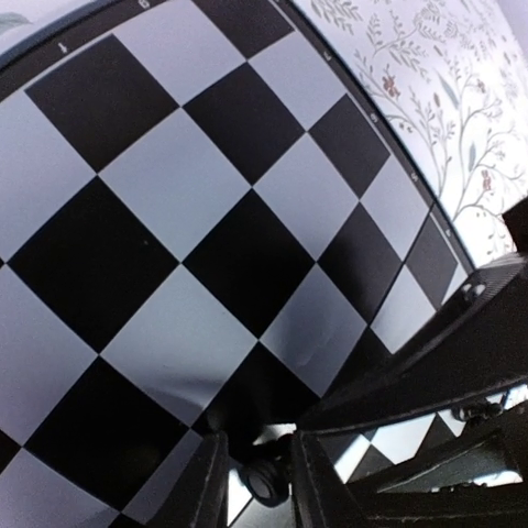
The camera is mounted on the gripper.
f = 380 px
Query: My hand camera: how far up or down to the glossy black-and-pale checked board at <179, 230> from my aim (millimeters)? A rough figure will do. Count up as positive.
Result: 52
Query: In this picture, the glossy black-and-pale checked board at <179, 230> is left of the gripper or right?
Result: left
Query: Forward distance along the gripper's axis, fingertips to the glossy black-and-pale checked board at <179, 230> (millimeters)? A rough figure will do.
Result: 28
